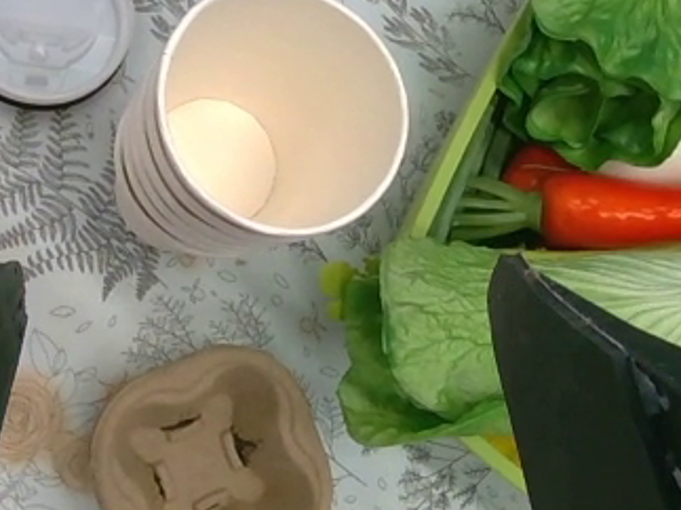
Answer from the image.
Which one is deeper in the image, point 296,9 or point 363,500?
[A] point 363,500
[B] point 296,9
A
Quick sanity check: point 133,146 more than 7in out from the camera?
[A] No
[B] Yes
B
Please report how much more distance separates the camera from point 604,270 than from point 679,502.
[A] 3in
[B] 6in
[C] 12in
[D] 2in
C
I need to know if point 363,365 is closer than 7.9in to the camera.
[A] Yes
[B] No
B
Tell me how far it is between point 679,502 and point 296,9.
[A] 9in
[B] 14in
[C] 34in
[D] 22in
A
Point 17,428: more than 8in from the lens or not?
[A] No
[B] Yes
B
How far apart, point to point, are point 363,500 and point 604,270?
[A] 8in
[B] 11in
A
